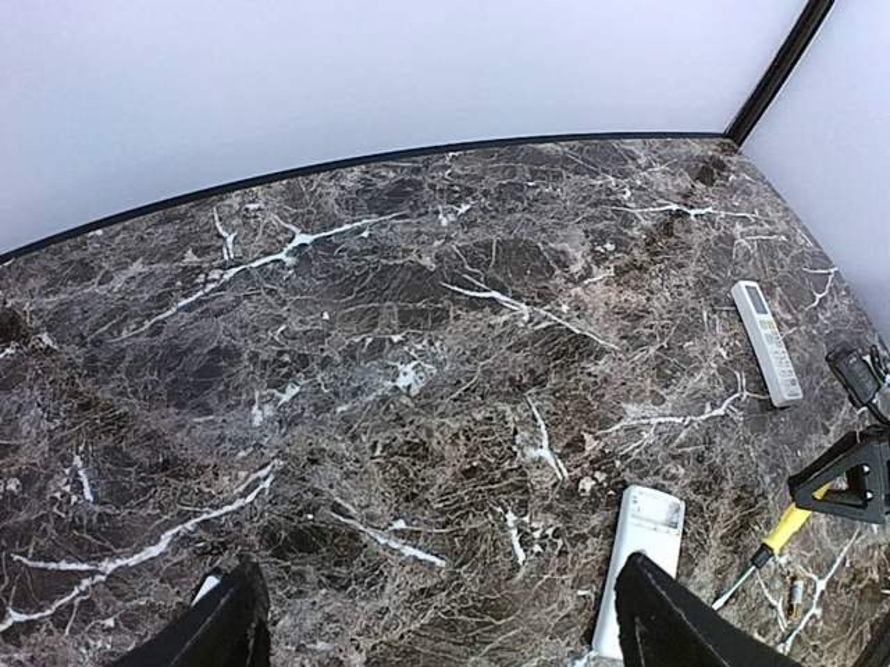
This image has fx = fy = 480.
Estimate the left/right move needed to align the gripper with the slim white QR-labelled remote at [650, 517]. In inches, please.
Right: 6.3 in

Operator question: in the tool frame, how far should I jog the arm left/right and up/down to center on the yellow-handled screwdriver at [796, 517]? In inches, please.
Right: 11.6 in / down: 6.6 in

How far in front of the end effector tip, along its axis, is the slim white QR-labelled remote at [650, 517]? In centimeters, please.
Approx. 17.2 cm

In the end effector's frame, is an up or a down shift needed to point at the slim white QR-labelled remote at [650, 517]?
Down

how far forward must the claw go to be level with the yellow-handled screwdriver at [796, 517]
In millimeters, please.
Approx. 146 mm

